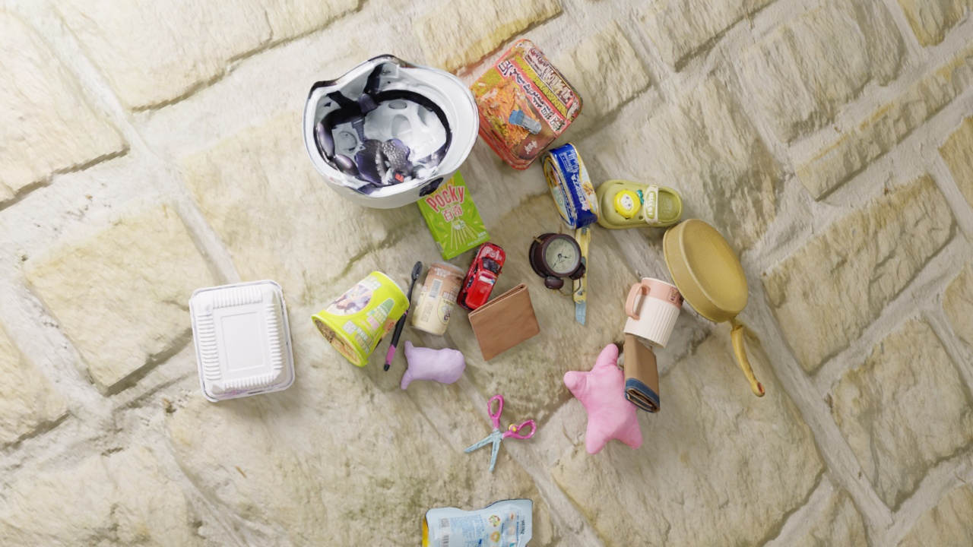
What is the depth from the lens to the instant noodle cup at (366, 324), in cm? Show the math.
Edge pixels: (332, 346), (403, 292)
Physical size parallel to the image plane ≈ 13.9 cm
Apparent size = sqrt((403 - 332)^2 + (346 - 292)^2) = 89 px
Focal length ≈ 700 px
Distance = focal length * physical size / apparent size = 700 * 13.9 / 89 = 109.3 cm
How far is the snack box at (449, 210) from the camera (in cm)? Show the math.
Edge pixels: (440, 186), (471, 249)
Physical size parallel to the image plane ≈ 11.8 cm
Apparent size = sqrt((471 - 440)^2 + (249 - 186)^2) = 70 px
Distance = focal length * physical size / apparent size = 700 * 11.8 / 70 = 118.0 cm
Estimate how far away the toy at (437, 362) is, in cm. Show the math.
Edge pixels: (407, 365), (465, 365)
Physical size parallel to the image plane ≈ 9.5 cm
Apparent size = 465 - 407 = 58 px
Distance = focal length * physical size / apparent size = 700 * 9.5 / 58 = 114.7 cm
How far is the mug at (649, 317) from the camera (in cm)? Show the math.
Edge pixels: (663, 281), (641, 339)
Physical size parallel to the image plane ≈ 11.2 cm
Apparent size = sqrt((663 - 641)^2 + (339 - 281)^2) = 62 px
Distance = focal length * physical size / apparent size = 700 * 11.2 / 62 = 126.5 cm
